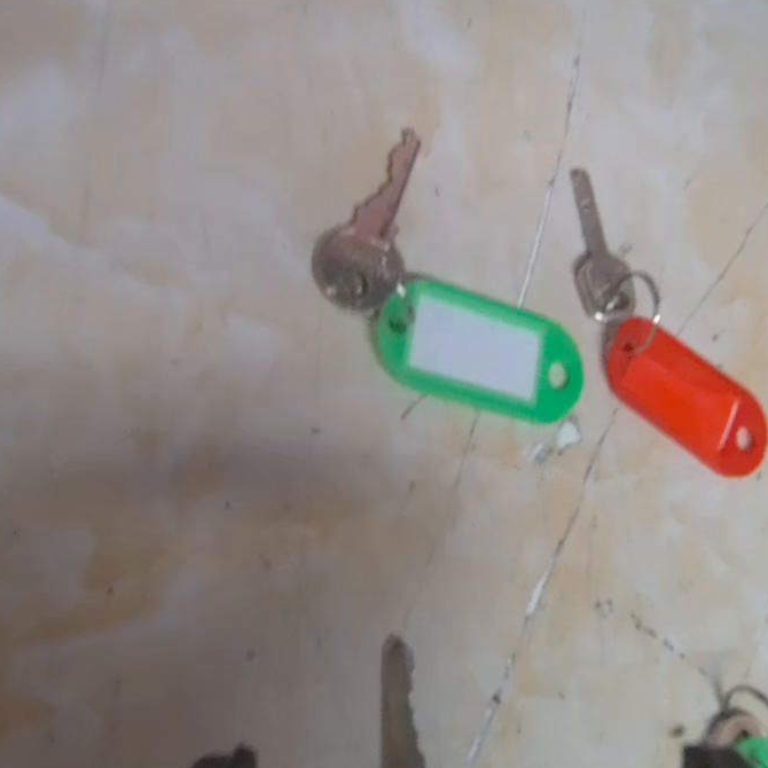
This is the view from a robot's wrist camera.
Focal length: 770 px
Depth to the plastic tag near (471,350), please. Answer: 16.3 cm.
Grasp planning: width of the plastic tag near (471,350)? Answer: 2.2 cm.
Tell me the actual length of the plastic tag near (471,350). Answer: 4.8 cm.
